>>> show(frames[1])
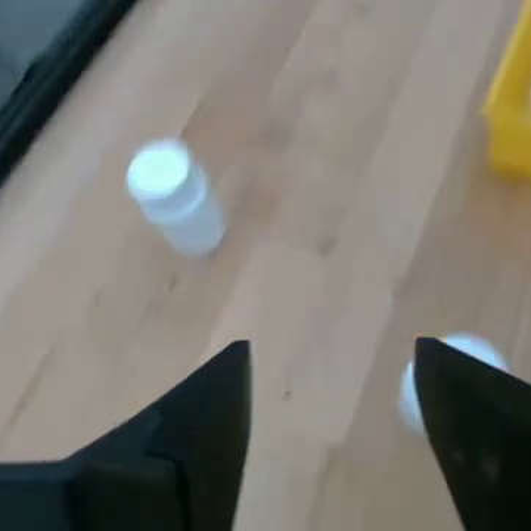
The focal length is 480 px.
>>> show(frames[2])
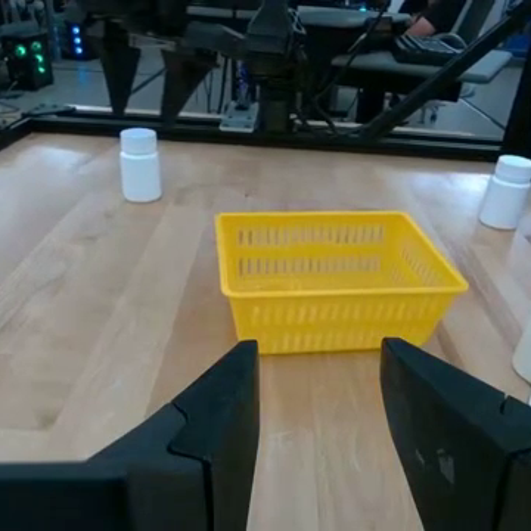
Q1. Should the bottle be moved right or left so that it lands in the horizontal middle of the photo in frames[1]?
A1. Right

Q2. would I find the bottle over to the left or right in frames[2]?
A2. Left

